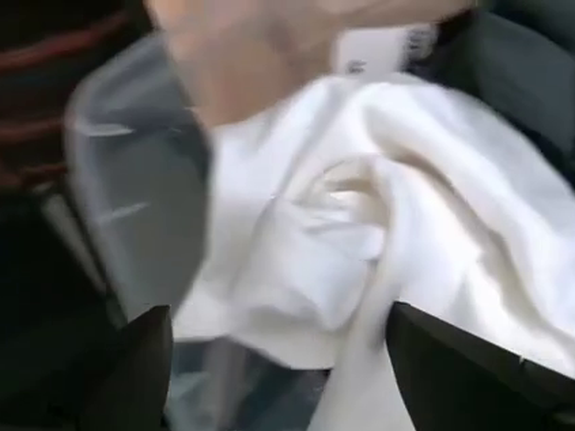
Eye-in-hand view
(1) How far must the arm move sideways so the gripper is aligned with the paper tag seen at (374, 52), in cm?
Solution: right 3.1 centimetres
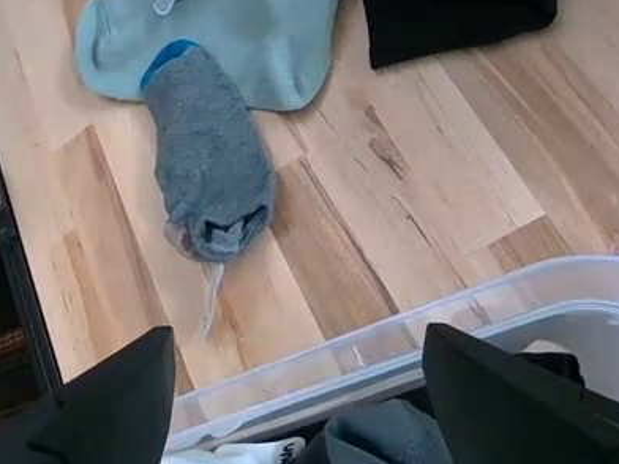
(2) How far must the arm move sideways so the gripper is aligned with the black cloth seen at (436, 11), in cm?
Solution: right 8.4 centimetres
